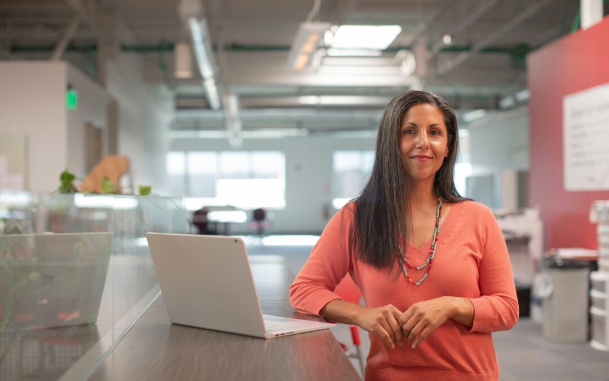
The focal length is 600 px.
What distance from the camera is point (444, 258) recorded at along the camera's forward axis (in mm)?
1682

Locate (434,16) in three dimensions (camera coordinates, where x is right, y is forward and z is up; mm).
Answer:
(2138, 9812, 2857)

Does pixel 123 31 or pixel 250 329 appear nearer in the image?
pixel 250 329

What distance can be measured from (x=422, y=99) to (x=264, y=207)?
1991 cm

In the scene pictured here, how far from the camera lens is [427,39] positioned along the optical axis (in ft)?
36.4

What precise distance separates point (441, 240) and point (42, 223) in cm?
198

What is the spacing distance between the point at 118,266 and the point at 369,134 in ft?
65.1

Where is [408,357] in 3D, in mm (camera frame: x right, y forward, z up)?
(288, 1648, -461)

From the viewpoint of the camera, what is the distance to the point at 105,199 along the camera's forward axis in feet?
5.43

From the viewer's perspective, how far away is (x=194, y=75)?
1231 cm

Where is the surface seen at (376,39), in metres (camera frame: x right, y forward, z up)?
(0.83, 6.89, 1.74)

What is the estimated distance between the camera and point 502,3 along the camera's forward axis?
946 cm

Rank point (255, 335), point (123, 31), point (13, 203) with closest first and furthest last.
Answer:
point (255, 335) < point (13, 203) < point (123, 31)

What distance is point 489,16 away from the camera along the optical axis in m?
10.0

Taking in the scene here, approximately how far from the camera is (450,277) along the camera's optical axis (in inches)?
65.7

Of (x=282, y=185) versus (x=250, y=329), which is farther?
(x=282, y=185)

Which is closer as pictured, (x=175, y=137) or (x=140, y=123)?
(x=140, y=123)

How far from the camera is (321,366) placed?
4.33ft

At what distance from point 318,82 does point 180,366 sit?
1136 cm

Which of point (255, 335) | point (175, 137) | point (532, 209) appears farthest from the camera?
point (175, 137)

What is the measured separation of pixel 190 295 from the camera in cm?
167

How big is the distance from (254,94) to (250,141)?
5.35 metres

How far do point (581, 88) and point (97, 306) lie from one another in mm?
6087
